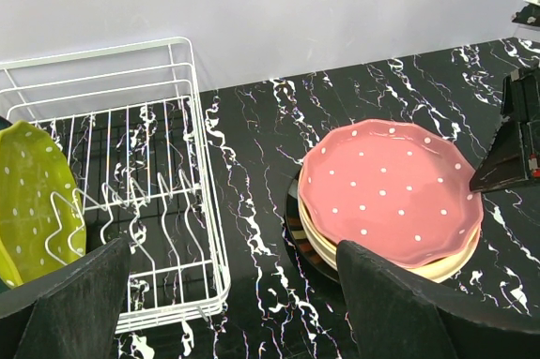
Input: If you covered the half of the photo that doesn't show the part of the green plate @ (x=21, y=168), which half would stay visible, right or left?
A. left B. right
Output: A
Input: With pixel columns counted from the left edge, is the centre column minus the pink plate @ (x=384, y=184)'s column negative or positive?
A. positive B. negative
Output: B
